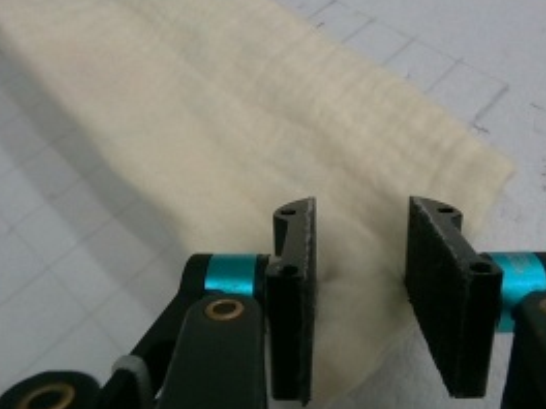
more distant of point (480, 3) / point (276, 191) - Point (480, 3)
point (176, 87) depth (from camera) - 15.7 centimeters
more distant of point (195, 89) / point (25, 257) - Point (195, 89)
point (112, 182) depth - 13.9 centimeters
point (112, 333) camera depth - 11.3 centimeters
3D dist point (195, 89) to point (112, 333) - 8.3 centimeters
